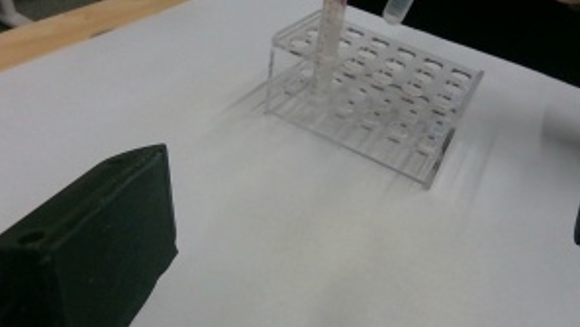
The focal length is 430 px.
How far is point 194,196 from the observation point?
0.30 m

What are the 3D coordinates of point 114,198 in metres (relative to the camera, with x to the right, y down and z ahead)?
(-0.028, 0.006, 0.072)

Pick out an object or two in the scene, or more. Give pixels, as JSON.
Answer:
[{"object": "clear rack", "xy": [381, 96]}]

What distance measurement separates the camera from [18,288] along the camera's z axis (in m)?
0.06

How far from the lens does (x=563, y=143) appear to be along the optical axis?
38.8 centimetres

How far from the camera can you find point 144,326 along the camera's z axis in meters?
0.23

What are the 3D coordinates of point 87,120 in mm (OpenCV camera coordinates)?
(-155, -34, 344)

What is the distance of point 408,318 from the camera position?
0.24 metres

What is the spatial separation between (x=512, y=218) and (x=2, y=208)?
343 millimetres

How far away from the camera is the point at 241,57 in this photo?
441 millimetres

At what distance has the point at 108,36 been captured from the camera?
0.44 metres

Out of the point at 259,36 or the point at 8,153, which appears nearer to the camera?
the point at 8,153

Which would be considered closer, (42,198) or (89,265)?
(89,265)

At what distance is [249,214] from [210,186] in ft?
0.12

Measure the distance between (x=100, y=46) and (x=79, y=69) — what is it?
46mm

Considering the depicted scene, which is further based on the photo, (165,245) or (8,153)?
(8,153)

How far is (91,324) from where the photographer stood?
0.07 metres

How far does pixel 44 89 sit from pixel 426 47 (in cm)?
39.9
